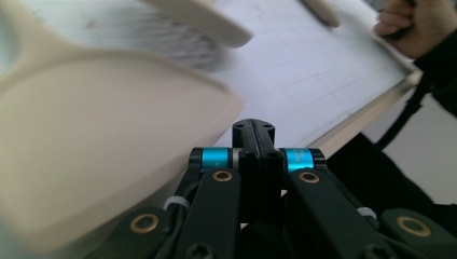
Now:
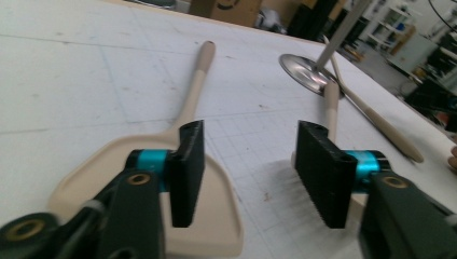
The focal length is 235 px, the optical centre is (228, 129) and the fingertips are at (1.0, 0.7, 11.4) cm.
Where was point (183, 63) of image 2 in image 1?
out of view
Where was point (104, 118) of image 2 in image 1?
out of view
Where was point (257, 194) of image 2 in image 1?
[75, 20]
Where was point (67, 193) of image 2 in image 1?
out of view
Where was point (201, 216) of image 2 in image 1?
out of view
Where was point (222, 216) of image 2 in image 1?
out of view
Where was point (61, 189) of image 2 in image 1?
out of view
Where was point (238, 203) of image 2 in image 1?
[34, 23]
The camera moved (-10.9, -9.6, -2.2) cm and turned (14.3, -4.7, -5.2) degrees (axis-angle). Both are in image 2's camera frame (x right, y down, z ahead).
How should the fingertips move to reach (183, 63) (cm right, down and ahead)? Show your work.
Same point in image 1: out of view, so can't triangulate
Depth by eye ≈ 31.1 cm
Right of the camera = (x − centre x) × depth / focal length = (183 − 228) × 31.1 / 235 = -6.0 cm
Down from the camera = (y − centre y) × depth / focal length = (63 − 129) × 31.1 / 235 = -8.7 cm
From the fingertips = (right, down, depth) − fingertips = (-6.0, -8.7, 31.1) − (1.0, 0.7, 11.4) = (-7.0, -9.4, 19.7) cm
Between the fingers? no
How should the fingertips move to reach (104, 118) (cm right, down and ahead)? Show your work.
Same point in image 1: out of view, so can't triangulate
Depth by eye ≈ 19.6 cm
Right of the camera ≈ -10.5 cm
Down from the camera ≈ -0.9 cm
From the fingertips = (right, down, depth) − fingertips = (-10.5, -0.9, 19.6) − (1.0, 0.7, 11.4) = (-11.5, -1.6, 8.2) cm
Between the fingers? no
